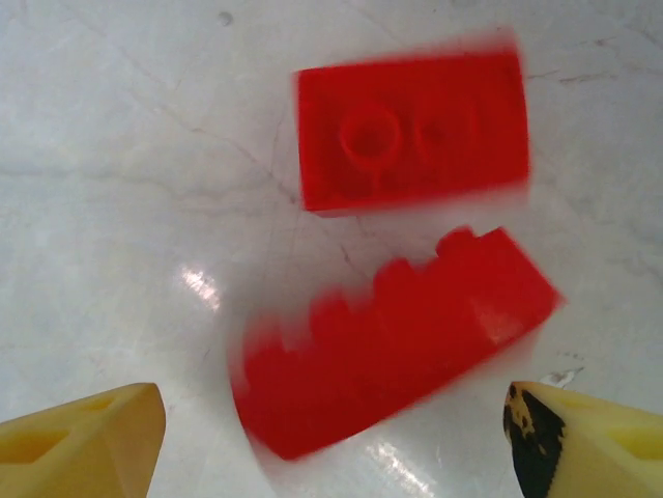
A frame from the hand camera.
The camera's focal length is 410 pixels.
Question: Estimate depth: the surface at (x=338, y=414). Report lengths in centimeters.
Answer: 9.1 centimeters

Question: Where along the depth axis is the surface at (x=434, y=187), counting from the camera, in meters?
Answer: 0.090 meters

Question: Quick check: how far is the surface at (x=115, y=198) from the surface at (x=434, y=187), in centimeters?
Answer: 9.3 centimeters

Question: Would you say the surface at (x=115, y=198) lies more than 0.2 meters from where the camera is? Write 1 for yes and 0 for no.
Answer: 0

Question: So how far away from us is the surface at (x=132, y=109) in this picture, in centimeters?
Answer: 11.9 centimeters

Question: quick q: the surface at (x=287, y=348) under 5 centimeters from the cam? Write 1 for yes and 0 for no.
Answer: 0

